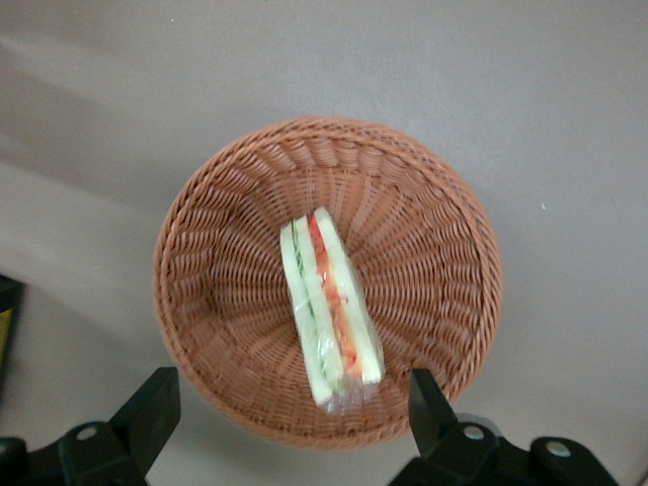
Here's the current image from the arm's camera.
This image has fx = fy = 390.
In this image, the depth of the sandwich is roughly 290 millimetres.
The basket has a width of 288 millimetres.
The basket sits 380 millimetres from the camera.
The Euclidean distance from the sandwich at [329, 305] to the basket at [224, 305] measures 136 millimetres.
